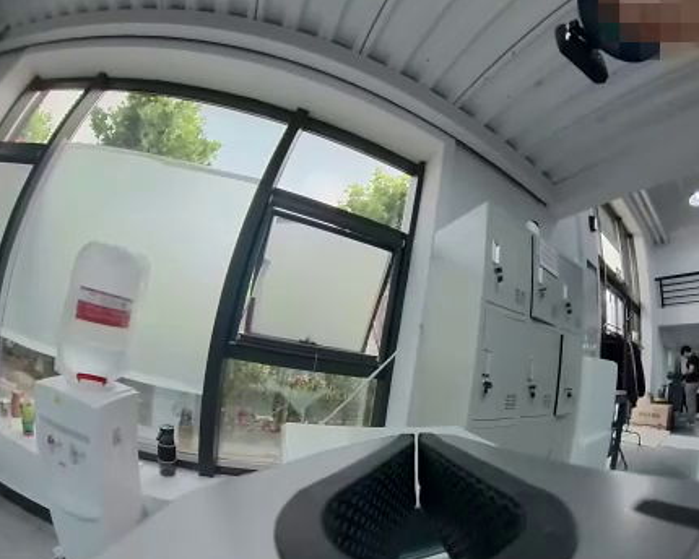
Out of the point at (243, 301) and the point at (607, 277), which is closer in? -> point at (243, 301)
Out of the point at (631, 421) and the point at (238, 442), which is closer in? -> point at (238, 442)
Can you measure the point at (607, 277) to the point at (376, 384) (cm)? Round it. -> 425
